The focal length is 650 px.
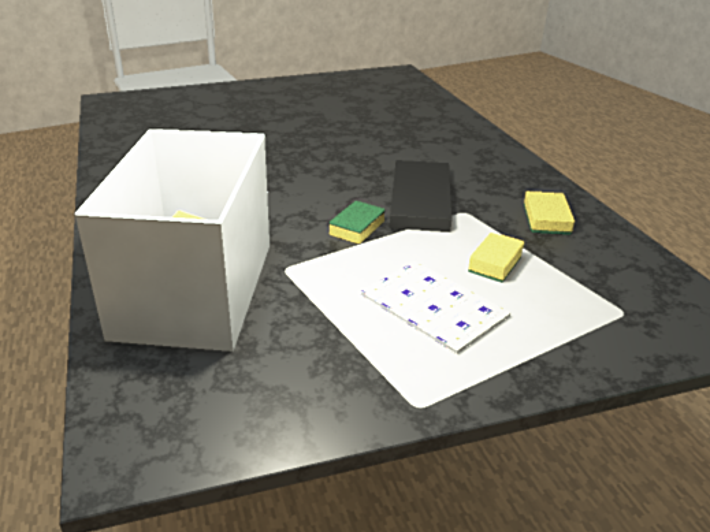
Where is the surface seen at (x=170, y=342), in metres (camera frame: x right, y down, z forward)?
(-0.276, 0.115, 0.964)

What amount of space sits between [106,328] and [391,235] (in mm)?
554

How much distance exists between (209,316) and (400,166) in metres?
0.666

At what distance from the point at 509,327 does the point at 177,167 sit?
621mm

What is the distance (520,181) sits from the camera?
1.467 m

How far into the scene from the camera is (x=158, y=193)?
1150 millimetres

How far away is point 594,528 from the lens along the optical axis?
145.7 cm

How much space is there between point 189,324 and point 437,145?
0.896 m

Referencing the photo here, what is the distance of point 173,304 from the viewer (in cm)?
92.3

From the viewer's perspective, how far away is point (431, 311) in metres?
1.047

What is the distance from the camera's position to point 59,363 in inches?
71.65

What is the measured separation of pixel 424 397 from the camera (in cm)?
90.1

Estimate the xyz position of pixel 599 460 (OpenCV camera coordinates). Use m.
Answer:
(0.585, 0.466, 1.615)

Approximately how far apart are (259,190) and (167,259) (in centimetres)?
25.1

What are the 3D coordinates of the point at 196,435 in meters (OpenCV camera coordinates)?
(-0.203, 0.217, 0.827)

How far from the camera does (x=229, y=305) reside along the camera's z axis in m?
0.918

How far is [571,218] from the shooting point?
1269mm
